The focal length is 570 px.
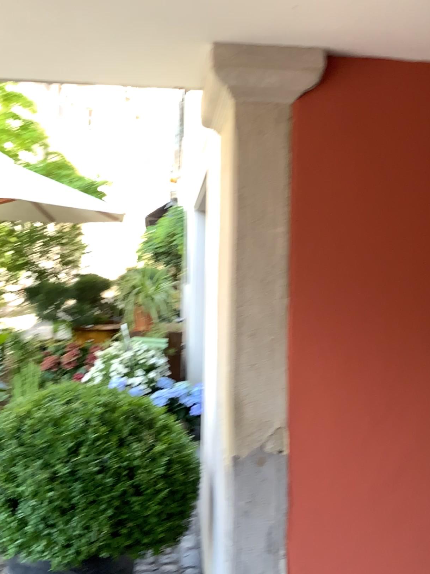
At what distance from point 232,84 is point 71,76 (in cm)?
57

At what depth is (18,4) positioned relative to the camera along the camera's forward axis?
4.76ft

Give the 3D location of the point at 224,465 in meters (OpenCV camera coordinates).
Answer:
(0.03, 0.56, 1.79)

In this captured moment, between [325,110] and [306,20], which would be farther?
[325,110]

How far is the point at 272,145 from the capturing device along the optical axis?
70.0 inches

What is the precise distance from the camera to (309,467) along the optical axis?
5.90 feet

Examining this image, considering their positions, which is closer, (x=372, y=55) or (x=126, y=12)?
(x=126, y=12)

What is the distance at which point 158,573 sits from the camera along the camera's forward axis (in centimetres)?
265

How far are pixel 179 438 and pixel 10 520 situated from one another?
0.66 metres

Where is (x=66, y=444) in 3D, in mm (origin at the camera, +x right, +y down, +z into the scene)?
(-522, 550, 1984)

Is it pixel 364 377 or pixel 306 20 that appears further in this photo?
pixel 364 377

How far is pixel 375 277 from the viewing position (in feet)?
5.92

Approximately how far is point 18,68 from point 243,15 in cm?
81

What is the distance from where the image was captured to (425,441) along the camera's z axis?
1827 mm

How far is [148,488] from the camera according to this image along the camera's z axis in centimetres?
197

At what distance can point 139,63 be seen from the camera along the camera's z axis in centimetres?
182

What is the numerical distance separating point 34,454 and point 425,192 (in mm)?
1571

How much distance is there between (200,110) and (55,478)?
4.61 feet

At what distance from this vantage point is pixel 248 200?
1770 millimetres

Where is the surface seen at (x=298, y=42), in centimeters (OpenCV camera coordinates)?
(25, -72, 167)

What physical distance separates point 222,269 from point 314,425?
57 centimetres
